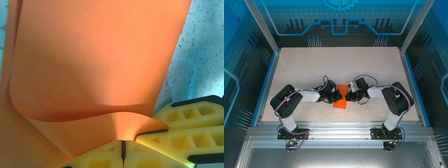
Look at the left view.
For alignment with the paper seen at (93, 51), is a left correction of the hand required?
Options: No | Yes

Yes

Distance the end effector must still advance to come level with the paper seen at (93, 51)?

0.7 centimetres

